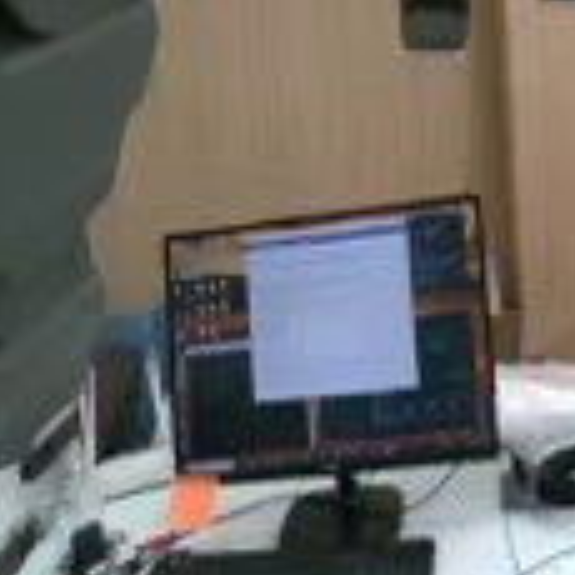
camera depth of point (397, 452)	3.6 ft.
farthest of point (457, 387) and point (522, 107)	Point (522, 107).
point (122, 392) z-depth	8.1 ft.
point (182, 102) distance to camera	9.2 ft.
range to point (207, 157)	9.2 ft.
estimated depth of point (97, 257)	9.4 ft.
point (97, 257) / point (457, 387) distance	6.8 ft.
